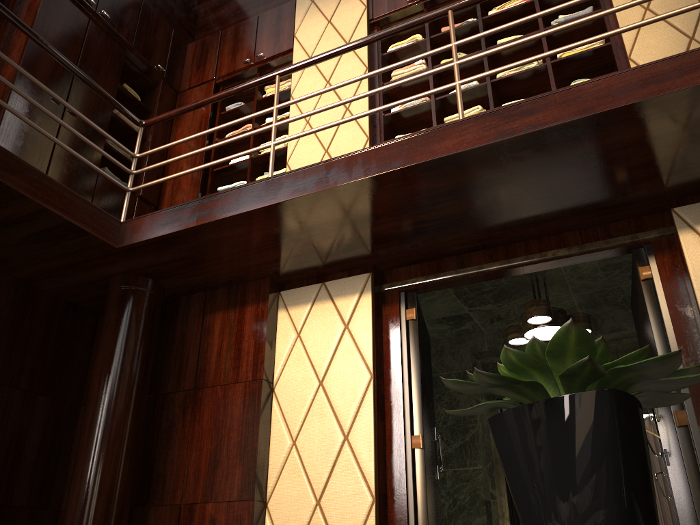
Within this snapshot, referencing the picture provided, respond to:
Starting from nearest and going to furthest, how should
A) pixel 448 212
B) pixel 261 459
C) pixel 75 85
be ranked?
pixel 448 212 → pixel 261 459 → pixel 75 85

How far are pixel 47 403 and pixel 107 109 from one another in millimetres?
2026

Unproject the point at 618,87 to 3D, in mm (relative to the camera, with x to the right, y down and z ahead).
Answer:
(1014, -659, 2286)

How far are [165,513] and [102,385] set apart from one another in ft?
2.45

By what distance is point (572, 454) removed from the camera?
529 millimetres

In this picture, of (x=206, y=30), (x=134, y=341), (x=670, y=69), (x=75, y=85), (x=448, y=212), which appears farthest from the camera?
(x=206, y=30)

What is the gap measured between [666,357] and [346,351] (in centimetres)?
274

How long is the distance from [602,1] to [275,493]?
3.30 meters

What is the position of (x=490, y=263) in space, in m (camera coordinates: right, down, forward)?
(0.73, 0.01, 3.16)

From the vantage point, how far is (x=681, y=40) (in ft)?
10.1

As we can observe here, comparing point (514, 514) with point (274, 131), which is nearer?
point (274, 131)

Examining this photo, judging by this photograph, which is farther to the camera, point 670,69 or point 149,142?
point 149,142

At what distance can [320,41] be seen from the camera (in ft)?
14.3

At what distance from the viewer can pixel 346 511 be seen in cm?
284

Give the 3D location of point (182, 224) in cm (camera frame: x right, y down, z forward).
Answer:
(-85, -19, 307)

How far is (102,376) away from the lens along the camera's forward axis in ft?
10.7

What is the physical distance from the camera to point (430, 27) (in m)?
4.17

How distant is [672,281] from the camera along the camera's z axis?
2.75 m

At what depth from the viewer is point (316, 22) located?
4.48 meters

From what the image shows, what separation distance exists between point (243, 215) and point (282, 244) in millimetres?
329

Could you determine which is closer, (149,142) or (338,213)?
(338,213)

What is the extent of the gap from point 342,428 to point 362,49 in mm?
2535

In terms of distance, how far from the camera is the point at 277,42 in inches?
184
